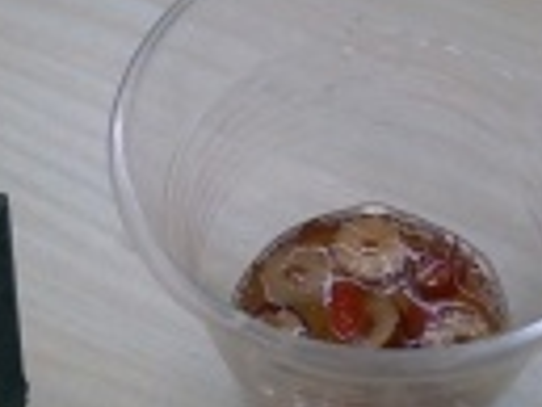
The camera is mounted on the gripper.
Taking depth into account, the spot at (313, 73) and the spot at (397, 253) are 4.1 cm apart.
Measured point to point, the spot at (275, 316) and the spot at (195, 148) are 4.1 cm apart.
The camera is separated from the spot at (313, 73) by 15.4 cm.
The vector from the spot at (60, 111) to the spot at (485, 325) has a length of 12.7 cm.
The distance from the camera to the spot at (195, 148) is 14.3 cm.
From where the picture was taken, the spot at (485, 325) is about 16.8 cm away.
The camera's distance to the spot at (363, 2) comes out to 14.3 cm.
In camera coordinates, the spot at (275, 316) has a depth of 16.8 cm.
